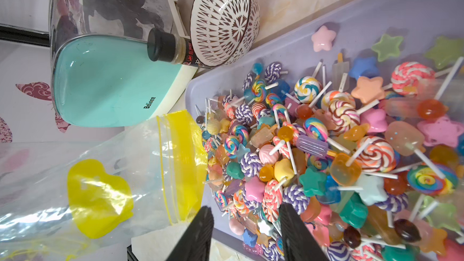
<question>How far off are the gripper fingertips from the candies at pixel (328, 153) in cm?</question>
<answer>10.3cm</answer>
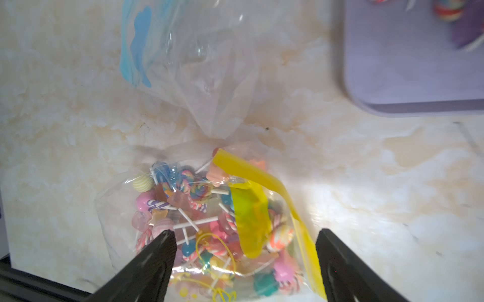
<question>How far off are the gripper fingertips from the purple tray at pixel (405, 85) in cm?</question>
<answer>15.9cm</answer>
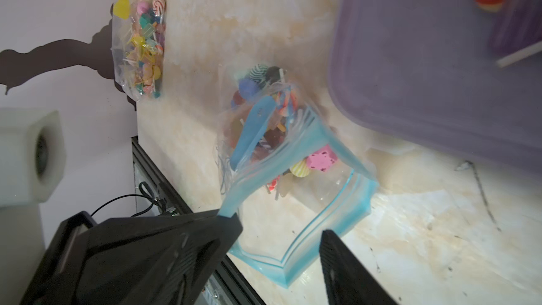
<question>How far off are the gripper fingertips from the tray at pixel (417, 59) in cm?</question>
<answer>13.1cm</answer>
